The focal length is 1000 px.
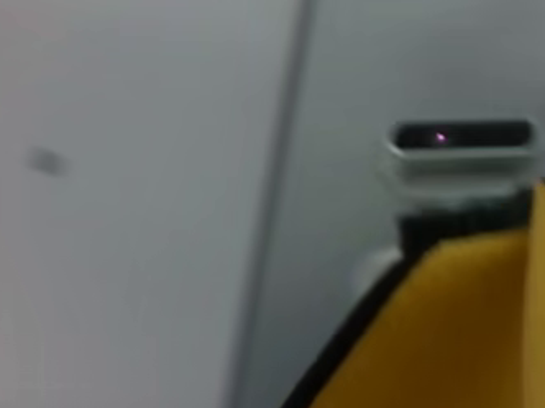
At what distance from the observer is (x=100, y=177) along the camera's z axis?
0.888m

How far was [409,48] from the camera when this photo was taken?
1.513 m

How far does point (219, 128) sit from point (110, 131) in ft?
0.312

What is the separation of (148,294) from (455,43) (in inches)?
31.75

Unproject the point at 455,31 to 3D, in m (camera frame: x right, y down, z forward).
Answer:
(0.279, -0.264, 1.521)

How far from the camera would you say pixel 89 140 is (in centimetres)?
88.5

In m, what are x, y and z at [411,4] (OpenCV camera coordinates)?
(0.210, -0.304, 1.510)

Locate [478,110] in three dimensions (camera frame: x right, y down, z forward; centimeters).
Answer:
(31.8, -14.5, 153.4)

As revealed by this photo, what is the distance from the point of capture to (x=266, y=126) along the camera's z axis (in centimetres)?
90.6

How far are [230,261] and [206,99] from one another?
148 millimetres

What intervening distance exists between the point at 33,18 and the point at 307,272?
73.3 cm

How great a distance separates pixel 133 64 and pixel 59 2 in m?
0.082

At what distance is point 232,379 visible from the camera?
916 mm

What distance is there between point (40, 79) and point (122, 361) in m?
0.259

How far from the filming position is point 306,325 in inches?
59.70

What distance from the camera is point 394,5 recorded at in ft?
4.943

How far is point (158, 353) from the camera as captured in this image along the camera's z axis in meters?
0.901

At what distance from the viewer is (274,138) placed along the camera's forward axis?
91.2 cm
